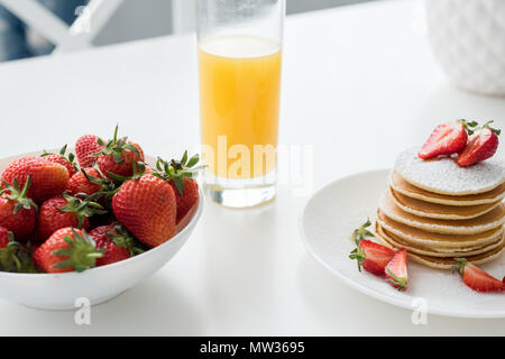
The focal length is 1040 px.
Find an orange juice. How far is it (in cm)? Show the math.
Pixel: (239, 104)
Endpoints: (239, 36), (240, 177)
Size in pixels = sqrt((240 - 239)^2 + (177 - 36)^2) = 141 px
Physical size: about 11.8 cm
Depth = focal length * physical size / size in pixels = 1040 * 11.8 / 141 = 87.0 cm
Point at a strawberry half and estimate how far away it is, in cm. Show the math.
Pixel: (447, 139)
Endpoints: (419, 156), (476, 122)
Size in pixels = sqrt((476 - 419)^2 + (156 - 122)^2) = 66 px
Physical size: about 5.2 cm
Depth = focal length * physical size / size in pixels = 1040 * 5.2 / 66 = 81.9 cm
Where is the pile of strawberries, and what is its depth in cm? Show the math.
Pixel: (461, 141)
Endpoints: (423, 145), (497, 139)
Size in pixels = sqrt((497 - 423)^2 + (145 - 139)^2) = 74 px
Physical size: about 5.8 cm
Depth = focal length * physical size / size in pixels = 1040 * 5.8 / 74 = 81.5 cm
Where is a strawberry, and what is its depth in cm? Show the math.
Pixel: (146, 208)
Endpoints: (134, 173), (162, 242)
Size in pixels = sqrt((162 - 134)^2 + (242 - 173)^2) = 74 px
Physical size: about 5.2 cm
Depth = focal length * physical size / size in pixels = 1040 * 5.2 / 74 = 73.1 cm
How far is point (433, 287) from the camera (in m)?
0.76
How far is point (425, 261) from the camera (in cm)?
78.4
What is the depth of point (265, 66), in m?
0.85
